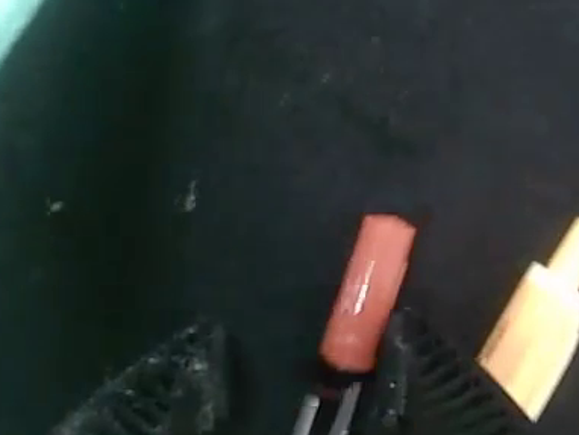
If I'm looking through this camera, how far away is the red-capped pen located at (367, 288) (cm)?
12.2 cm
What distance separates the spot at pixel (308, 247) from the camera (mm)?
123 mm
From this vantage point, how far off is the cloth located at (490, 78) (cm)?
11.9 cm
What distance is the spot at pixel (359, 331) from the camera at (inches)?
4.9 in
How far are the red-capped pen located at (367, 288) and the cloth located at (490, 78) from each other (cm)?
4.2 cm
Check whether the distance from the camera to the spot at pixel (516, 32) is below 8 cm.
no
